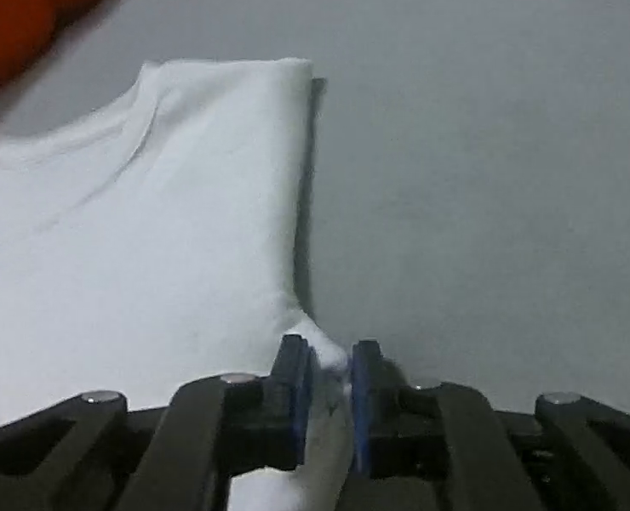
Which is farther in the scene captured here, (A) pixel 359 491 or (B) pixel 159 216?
(B) pixel 159 216

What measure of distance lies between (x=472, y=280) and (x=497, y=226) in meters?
0.02

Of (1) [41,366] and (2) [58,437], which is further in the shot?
(1) [41,366]

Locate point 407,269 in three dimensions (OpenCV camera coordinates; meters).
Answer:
(0.026, 0.004, 0.173)

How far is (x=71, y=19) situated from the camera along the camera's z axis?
494 millimetres

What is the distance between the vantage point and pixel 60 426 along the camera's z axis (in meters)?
0.08

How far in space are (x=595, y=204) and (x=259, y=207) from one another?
10.4 centimetres

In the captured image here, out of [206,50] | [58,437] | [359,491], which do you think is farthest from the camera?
[206,50]

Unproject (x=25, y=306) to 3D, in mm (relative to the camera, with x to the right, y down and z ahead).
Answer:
(-114, 22, 229)

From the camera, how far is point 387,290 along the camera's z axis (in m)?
0.17

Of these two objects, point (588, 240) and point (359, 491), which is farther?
point (588, 240)

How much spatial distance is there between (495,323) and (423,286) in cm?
2.4

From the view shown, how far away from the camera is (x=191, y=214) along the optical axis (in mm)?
214

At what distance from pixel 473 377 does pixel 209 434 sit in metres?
0.08

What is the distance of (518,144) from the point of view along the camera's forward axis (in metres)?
0.19

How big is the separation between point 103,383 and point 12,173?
0.617 ft

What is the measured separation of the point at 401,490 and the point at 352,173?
0.375ft

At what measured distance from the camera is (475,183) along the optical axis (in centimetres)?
18.3

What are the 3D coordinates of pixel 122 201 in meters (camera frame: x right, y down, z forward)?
(-0.077, -0.021, 0.243)

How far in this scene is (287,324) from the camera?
0.17 meters

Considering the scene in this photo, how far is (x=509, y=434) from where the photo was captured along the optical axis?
0.274 feet

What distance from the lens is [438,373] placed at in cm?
14.9

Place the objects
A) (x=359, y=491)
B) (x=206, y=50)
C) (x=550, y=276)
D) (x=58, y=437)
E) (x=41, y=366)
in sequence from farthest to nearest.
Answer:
1. (x=206, y=50)
2. (x=41, y=366)
3. (x=550, y=276)
4. (x=359, y=491)
5. (x=58, y=437)
